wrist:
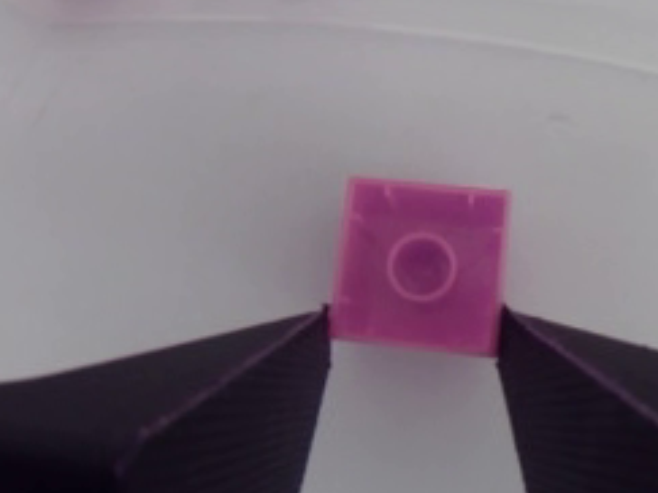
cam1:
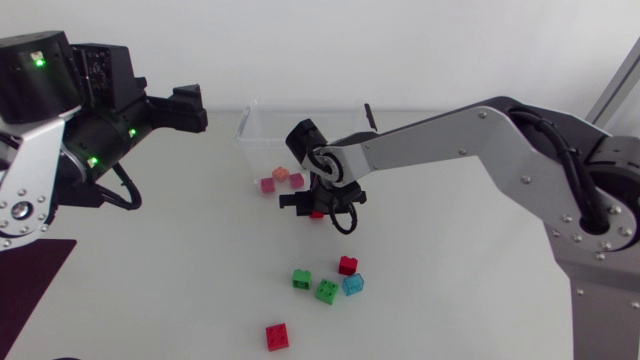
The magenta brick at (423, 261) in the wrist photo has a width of 3.0 centimeters.
